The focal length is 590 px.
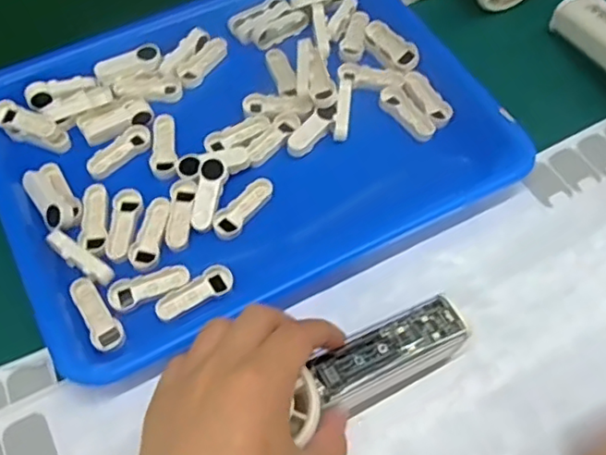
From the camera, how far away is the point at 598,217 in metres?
0.410

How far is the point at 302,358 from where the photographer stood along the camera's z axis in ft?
0.867

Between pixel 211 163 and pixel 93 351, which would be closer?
pixel 93 351

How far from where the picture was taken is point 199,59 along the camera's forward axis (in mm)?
455

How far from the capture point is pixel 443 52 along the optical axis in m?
0.444

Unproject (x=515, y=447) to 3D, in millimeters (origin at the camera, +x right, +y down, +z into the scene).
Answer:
(117, 121, 331)

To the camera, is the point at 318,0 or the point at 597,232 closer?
the point at 597,232

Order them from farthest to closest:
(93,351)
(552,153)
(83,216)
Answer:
(552,153) → (83,216) → (93,351)

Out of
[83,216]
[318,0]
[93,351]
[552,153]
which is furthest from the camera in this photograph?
[318,0]

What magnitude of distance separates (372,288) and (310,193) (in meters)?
0.079

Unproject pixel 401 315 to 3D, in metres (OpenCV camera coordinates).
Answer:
(0.054, 0.049, 0.328)

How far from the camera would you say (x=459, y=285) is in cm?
37.6

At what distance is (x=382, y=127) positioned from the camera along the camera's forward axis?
1.435ft

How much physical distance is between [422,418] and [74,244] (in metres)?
0.234

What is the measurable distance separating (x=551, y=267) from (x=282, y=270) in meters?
0.173

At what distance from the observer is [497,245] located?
395mm

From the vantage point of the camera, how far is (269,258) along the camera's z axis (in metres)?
0.390

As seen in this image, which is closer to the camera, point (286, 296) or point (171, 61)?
point (286, 296)

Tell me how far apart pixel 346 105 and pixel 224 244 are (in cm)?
13.5

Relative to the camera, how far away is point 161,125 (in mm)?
420

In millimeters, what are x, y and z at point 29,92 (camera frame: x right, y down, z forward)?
(-194, -95, 407)

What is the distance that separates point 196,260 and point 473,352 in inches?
7.06

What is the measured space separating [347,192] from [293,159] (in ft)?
0.149
